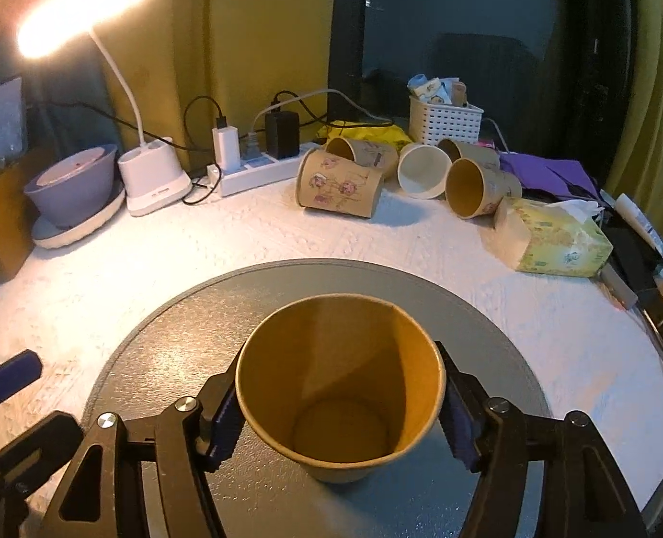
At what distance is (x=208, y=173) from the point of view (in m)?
0.392

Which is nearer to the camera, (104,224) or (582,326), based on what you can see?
(582,326)

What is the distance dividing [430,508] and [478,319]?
0.144 metres

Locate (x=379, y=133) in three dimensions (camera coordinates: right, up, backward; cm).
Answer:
(7.0, 20.2, -40.1)

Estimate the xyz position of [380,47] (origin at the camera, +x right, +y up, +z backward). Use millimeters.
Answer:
(84, 396, -412)

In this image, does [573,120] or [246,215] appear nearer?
[246,215]

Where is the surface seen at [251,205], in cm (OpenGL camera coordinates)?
(-9.9, 7.8, -34.9)

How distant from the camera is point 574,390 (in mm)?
148

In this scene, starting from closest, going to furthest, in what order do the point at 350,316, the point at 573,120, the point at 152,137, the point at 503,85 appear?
the point at 350,316
the point at 152,137
the point at 503,85
the point at 573,120

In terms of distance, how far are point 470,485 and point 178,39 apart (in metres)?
0.538

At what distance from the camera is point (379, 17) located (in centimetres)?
37.1

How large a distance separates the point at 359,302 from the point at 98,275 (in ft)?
0.951

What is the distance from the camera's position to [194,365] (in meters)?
0.176

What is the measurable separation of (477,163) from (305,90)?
0.904 feet

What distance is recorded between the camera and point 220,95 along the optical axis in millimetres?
351

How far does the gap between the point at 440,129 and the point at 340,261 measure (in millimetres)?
274

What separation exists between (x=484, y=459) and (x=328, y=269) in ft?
0.681

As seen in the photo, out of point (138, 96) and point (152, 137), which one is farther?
point (152, 137)

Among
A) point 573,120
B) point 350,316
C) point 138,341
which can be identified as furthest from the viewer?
point 573,120

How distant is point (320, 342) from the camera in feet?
0.399

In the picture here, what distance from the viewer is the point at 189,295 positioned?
0.745 feet

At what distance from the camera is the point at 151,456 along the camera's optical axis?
6.0 cm

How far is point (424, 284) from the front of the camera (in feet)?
0.780
